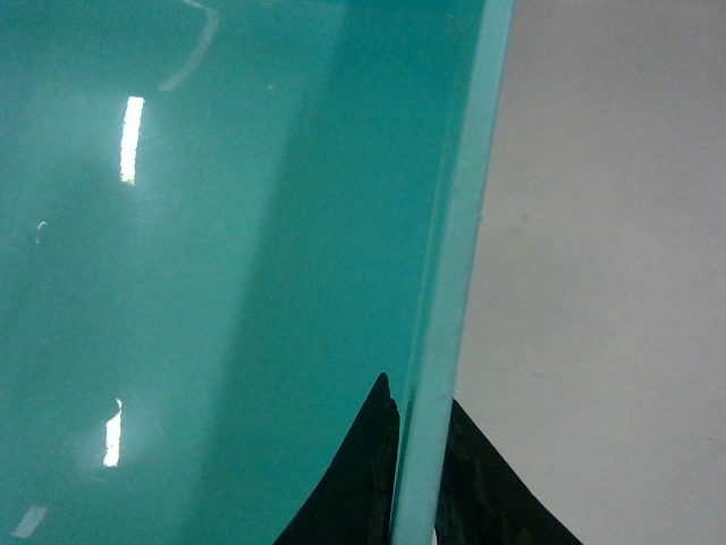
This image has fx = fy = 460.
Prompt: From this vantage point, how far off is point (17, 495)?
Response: 0.156 m

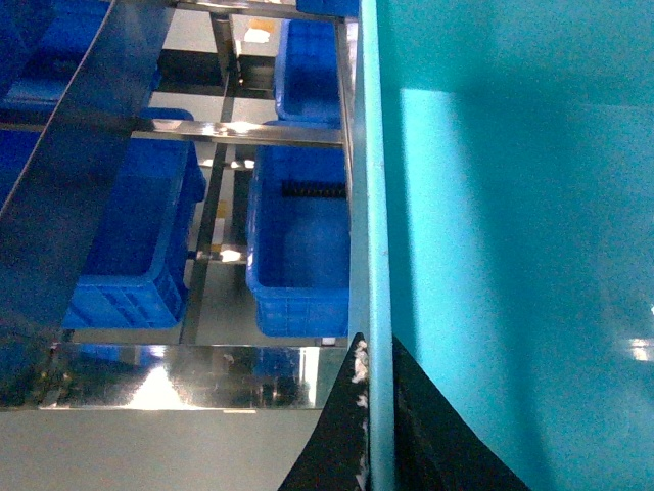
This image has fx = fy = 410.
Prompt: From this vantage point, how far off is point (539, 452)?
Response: 0.167 m

